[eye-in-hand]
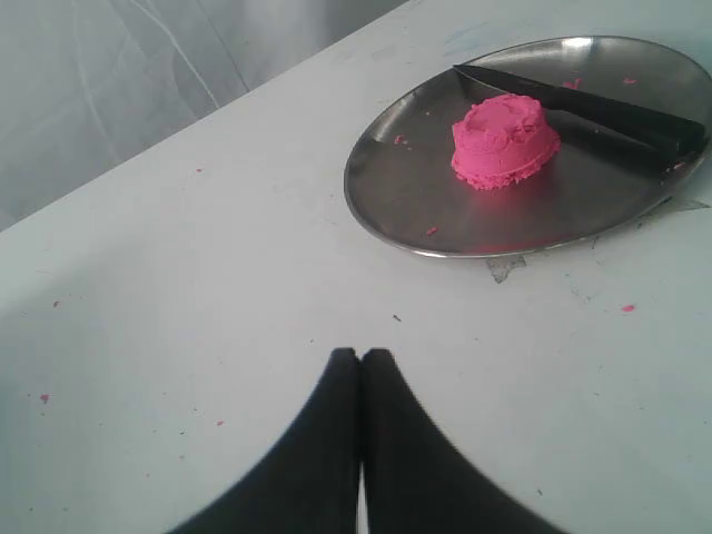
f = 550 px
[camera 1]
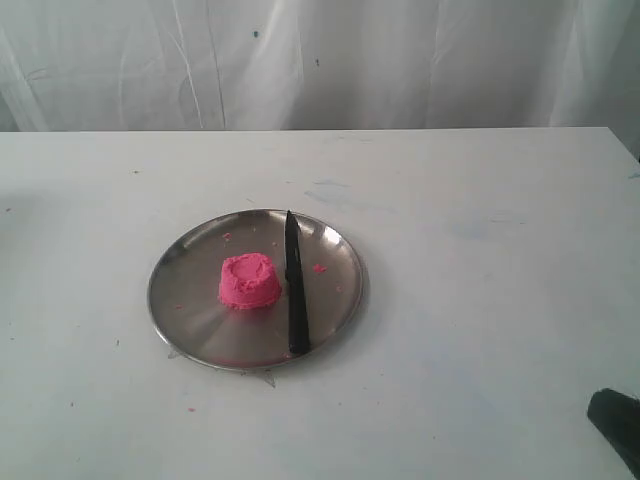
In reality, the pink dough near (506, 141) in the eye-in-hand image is 7.0 cm wide.
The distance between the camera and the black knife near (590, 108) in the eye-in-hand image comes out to 36.8 cm.
